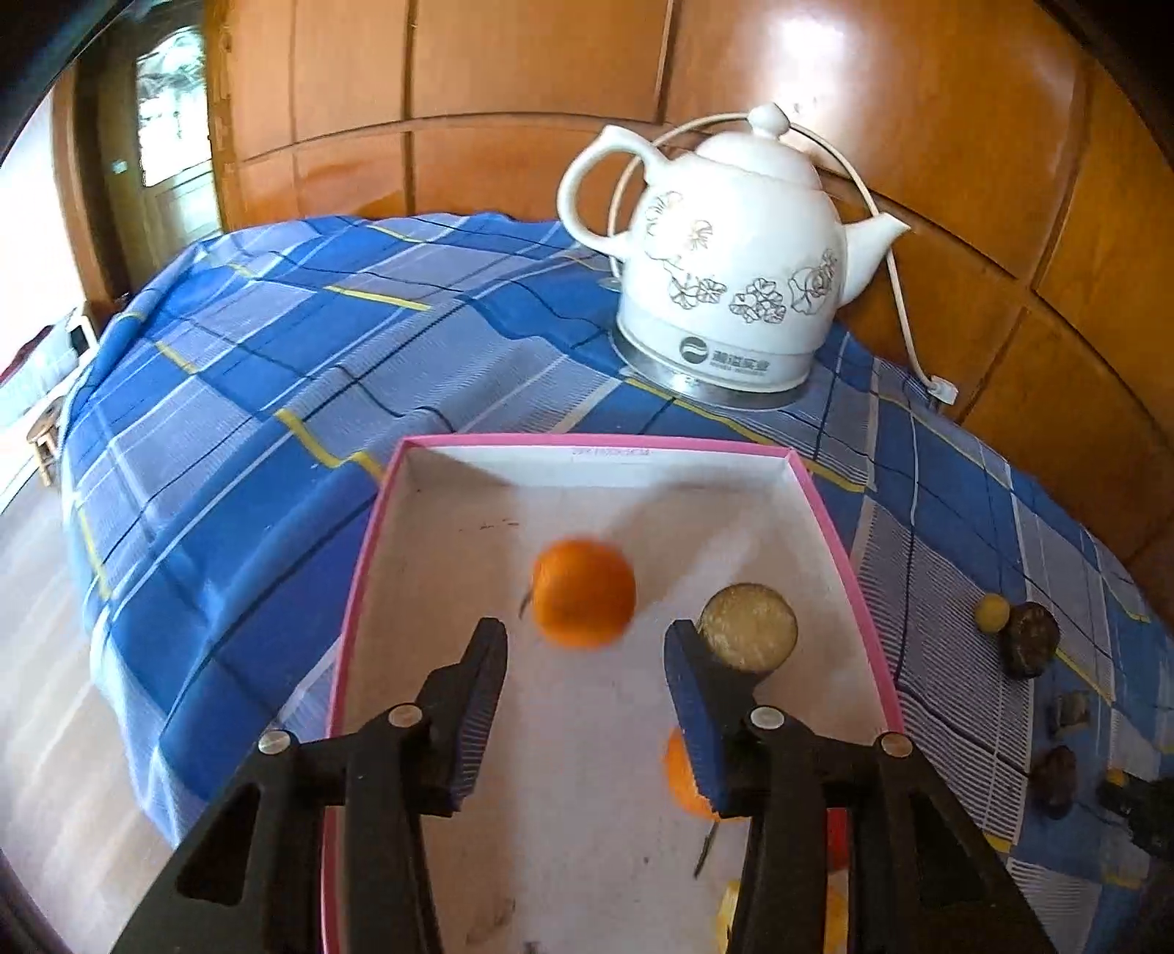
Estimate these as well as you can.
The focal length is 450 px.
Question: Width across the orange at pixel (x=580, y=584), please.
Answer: 35mm

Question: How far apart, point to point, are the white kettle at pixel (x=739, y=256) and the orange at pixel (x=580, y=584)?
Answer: 191mm

